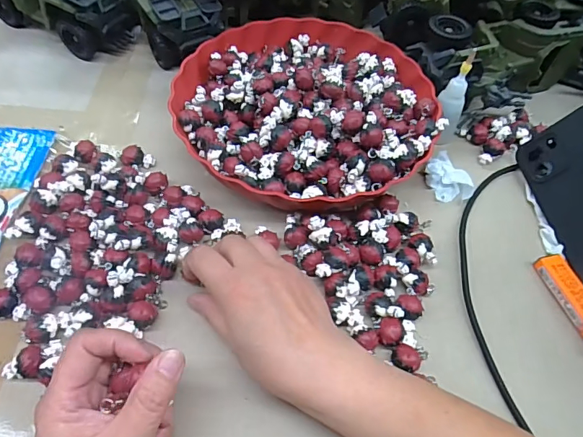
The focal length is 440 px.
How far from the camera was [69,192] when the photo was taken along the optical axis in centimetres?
37.0

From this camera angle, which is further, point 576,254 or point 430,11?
point 430,11

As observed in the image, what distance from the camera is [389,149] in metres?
0.357

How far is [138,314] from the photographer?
30.7 cm

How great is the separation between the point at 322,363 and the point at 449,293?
138 millimetres

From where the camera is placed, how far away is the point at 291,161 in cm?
36.4

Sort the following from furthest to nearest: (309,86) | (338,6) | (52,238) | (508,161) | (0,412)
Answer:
(338,6) → (508,161) → (309,86) → (52,238) → (0,412)

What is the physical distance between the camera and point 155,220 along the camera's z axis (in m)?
0.357

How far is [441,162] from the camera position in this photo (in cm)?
41.5

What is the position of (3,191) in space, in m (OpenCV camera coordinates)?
(-0.249, -0.023, 0.377)

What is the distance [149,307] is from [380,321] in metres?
0.167

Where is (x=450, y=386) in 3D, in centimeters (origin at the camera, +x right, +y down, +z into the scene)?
(11.1, 11.7, 30.4)

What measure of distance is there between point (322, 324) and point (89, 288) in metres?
0.172

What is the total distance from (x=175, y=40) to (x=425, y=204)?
30.7 cm

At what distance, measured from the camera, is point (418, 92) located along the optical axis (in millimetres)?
442

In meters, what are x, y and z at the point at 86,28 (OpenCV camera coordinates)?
(-0.220, -0.205, 0.470)

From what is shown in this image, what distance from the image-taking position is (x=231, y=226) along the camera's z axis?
361 mm

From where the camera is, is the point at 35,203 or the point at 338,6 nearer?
the point at 35,203

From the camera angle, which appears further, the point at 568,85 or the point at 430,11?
the point at 568,85

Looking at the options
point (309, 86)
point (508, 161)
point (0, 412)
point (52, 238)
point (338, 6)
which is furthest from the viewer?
point (338, 6)

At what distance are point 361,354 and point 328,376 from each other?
2.9 cm

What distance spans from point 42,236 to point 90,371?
15.9 cm

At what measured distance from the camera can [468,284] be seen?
0.342m
